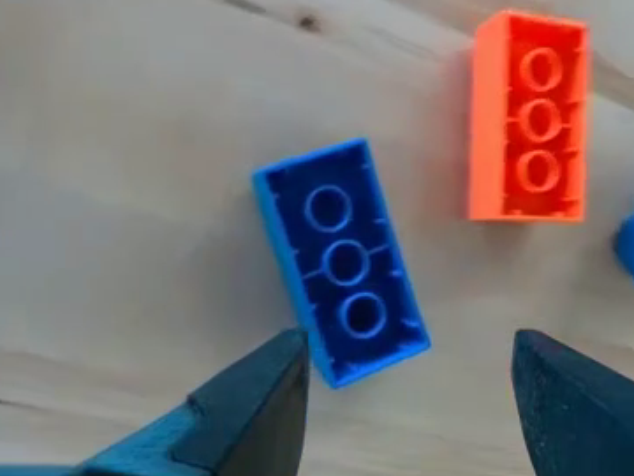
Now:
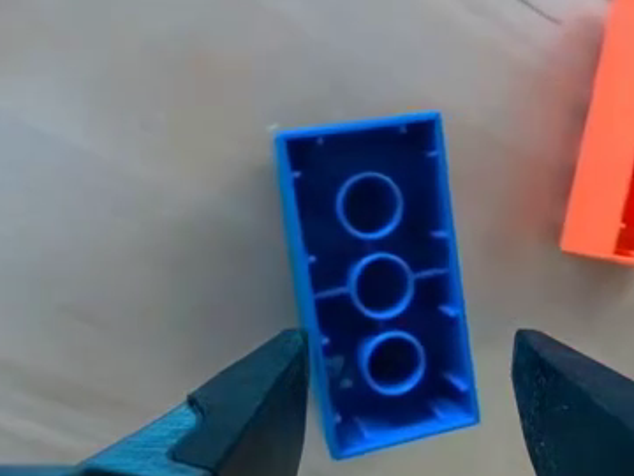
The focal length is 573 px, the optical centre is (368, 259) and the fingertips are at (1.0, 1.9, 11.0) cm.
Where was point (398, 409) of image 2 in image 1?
[372, 348]
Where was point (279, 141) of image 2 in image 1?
[258, 176]
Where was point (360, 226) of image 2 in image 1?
[324, 223]
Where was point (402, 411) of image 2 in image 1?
[375, 349]
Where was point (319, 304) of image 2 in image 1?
[305, 282]
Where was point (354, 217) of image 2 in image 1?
[319, 218]
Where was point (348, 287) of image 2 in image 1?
[323, 268]
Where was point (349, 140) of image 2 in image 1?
[307, 166]
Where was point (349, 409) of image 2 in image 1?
[338, 353]
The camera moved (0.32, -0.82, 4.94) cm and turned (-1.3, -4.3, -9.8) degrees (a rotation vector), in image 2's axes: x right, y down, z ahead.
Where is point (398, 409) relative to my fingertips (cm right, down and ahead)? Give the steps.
Match in image 1: (372, 348)
Lens distortion: small
Without the rotation = (372, 348) rotated by (1.3, 4.3, 9.8) degrees = (401, 338)
Disparity in y = 338 - 409 = -71 px
Pixels from centre = 338 - 259 = 79 px
Depth = (focal length · move down - pixels from centre · move ahead) / disparity = (573 · (-0.82) - 79 · 4.94) / (-71) = (-469.86 - 390.26) / (-71) = -860.12 / (-71) = 12.1 cm
Right of the camera = (x - centre x) · depth / focal length = (398 - 368) · 12.1 / 573 = 0.6 cm
Down from the camera = (y - centre y) · depth / focal length = (409 - 259) · 12.1 / 573 = 3.2 cm
Offset = (right, down, depth) - fingertips = (0.6, 3.2, 12.1) - (1.0, 1.9, 11.0) = (-0.4, 1.3, 1.1) cm
If I closed now, would that point be between the fingertips? maybe
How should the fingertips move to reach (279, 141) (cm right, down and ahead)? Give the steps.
Match in image 1: (258, 176)
Lens distortion: small
Without the rotation = (258, 176) rotated by (1.3, 4.3, 9.8) degrees = (318, 150)
Disparity in x = 318 - 279 = 39 px
Pixels from centre = 318 - 368 = -50 px
Depth = (focal length · move right - pixels from centre · move ahead) / disparity = (573 · 0.32 - (-50) · 4.94) / 39 = (183.36 - (-247)) / 39 = 430.36 / 39 = 11.0 cm
Right of the camera = (x - centre x) · depth / focal length = (279 - 368) · 11.0 / 573 = -1.7 cm
Down from the camera = (y - centre y) · depth / focal length = (141 - 259) · 11.0 / 573 = -2.3 cm
Offset = (right, down, depth) - fingertips = (-1.7, -2.3, 11.0) - (1.0, 1.9, 11.0) = (-2.7, -4.2, 0.0) cm
If I closed now, would that point be between the fingertips? no
